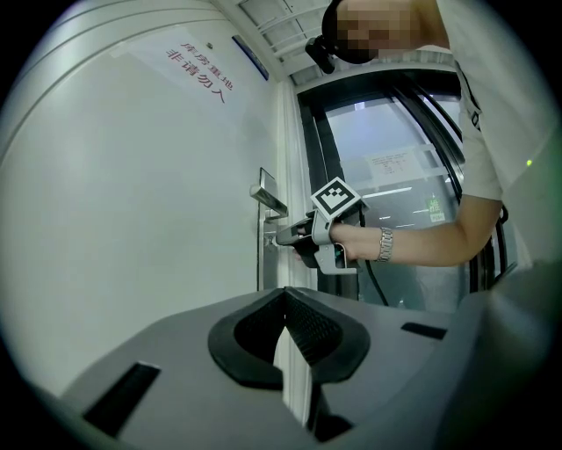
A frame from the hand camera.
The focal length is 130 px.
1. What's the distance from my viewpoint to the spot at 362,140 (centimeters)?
Its depth is about 72.2 cm.
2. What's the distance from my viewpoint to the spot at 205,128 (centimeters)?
Its depth is about 19.7 cm.
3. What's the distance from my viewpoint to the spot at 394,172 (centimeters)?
Its depth is about 59.5 cm.
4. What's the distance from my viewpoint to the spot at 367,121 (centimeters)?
Its depth is about 72.2 cm.
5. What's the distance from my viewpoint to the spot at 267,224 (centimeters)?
Its depth is about 31.9 cm.
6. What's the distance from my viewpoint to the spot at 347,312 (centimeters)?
Its depth is about 6.6 cm.
